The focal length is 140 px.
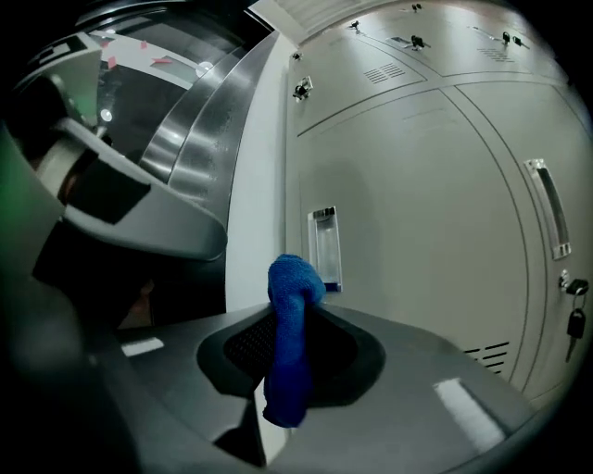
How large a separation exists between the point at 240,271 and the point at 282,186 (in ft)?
0.564

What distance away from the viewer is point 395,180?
0.131 meters

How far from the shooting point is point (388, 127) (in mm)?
138

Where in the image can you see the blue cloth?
[292, 320]

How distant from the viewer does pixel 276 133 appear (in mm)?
302

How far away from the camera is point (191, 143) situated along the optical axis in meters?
0.133

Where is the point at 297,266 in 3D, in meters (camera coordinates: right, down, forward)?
(0.001, 0.023, 0.101)

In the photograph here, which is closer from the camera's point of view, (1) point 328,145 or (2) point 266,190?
(1) point 328,145

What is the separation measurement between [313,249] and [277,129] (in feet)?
1.059

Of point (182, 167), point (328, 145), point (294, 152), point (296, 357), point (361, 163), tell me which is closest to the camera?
point (296, 357)

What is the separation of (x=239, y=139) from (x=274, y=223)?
0.511ft

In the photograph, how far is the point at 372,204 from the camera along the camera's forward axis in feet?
0.475

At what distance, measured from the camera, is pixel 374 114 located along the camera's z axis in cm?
15.1

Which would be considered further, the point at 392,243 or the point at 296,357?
the point at 392,243

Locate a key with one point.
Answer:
(574,324)

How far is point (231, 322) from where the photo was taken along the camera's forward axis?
65 mm

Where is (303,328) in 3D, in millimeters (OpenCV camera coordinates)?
(5, 63, 84)

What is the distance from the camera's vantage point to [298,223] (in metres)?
0.211

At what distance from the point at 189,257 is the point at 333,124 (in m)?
0.270
